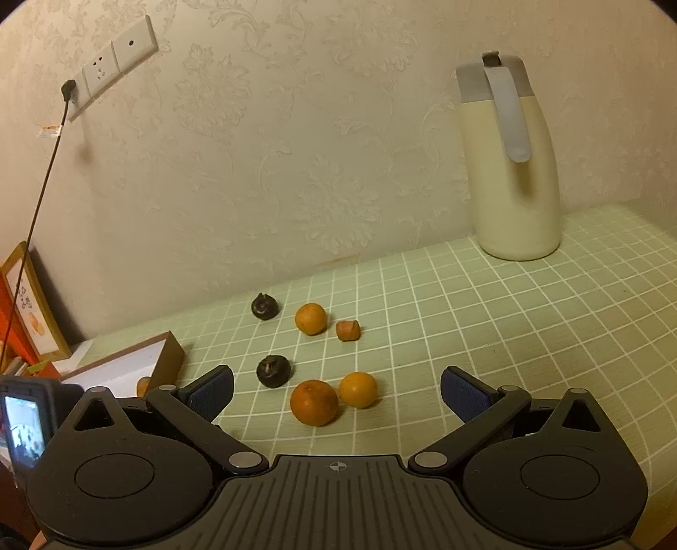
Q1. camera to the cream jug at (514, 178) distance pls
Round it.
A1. 32 centimetres

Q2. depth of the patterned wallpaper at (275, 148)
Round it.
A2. 45 centimetres

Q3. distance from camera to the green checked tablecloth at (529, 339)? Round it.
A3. 27 centimetres

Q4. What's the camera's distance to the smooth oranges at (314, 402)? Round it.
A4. 26 centimetres

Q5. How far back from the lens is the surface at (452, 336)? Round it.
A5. 31 centimetres

